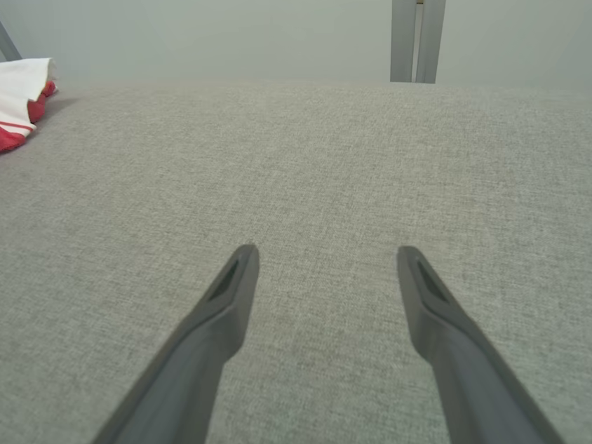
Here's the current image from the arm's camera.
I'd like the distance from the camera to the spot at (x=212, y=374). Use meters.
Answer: 0.073
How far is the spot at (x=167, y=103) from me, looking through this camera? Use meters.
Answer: 0.325
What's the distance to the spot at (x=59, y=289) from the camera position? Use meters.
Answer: 0.169
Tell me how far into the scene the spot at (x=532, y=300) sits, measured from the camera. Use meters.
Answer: 0.127
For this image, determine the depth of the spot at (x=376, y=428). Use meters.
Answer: 0.106
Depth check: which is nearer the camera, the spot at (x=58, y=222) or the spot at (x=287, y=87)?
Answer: spot at (x=58, y=222)
